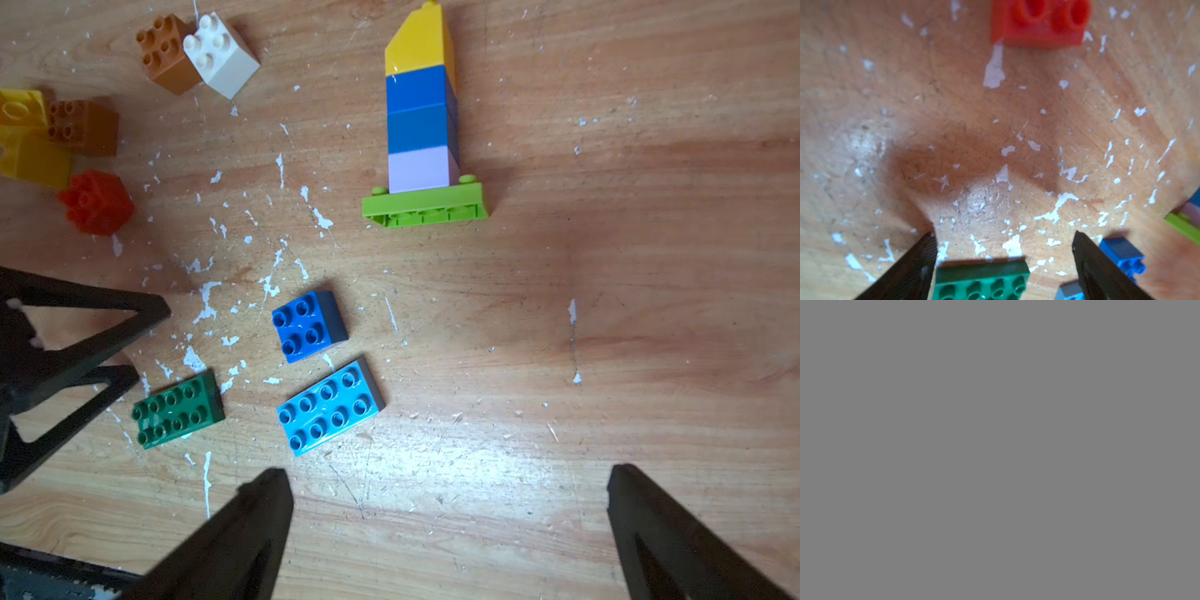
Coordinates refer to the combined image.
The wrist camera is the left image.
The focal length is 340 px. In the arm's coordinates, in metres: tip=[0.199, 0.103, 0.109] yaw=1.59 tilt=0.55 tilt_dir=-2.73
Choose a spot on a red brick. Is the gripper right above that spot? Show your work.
Red brick: pixel (96, 202)
Going straight down, the gripper lands at: (490, 394)
Gap right in the picture: about -0.274 m
Gap up in the picture: about 0.113 m
Picture right, in the arm's axes = (cos(yaw), sin(yaw)) = (cos(1.59), sin(1.59)) = (-0.019, 1.000)
Picture up, in the arm's axes = (-sin(yaw), cos(yaw)) = (-1.000, -0.019)
Move = gap right * picture right + gap up * picture up = -0.274 * (-0.019, 1.000) + 0.113 * (-1.000, -0.019) = (-0.108, -0.276) m
New position = tip + move = (0.199, 0.103) + (-0.108, -0.276) = (0.091, -0.173) m
Distance to move = sqrt((-0.108)^2 + (-0.276)^2) = 0.296 m
Lined up (within 0.02 m)? 0.296 >= 0.02, so no
